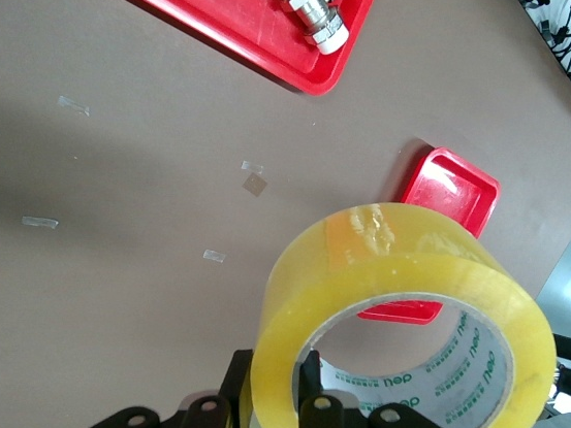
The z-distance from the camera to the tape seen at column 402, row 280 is 12.8cm.
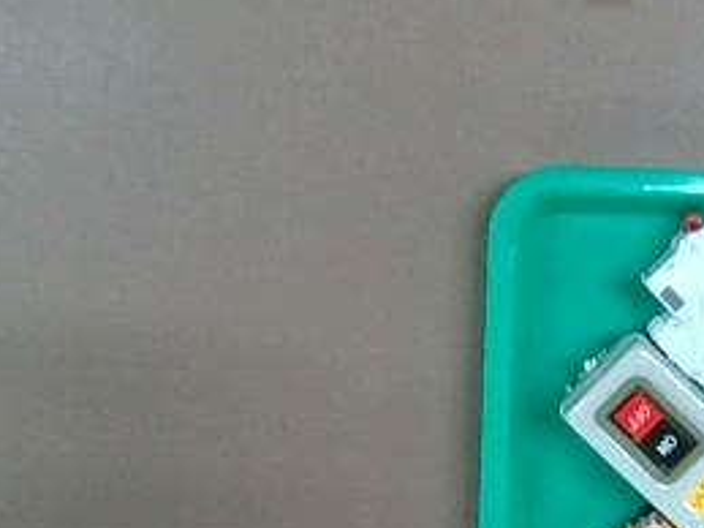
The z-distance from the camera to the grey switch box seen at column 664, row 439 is 50.5cm.
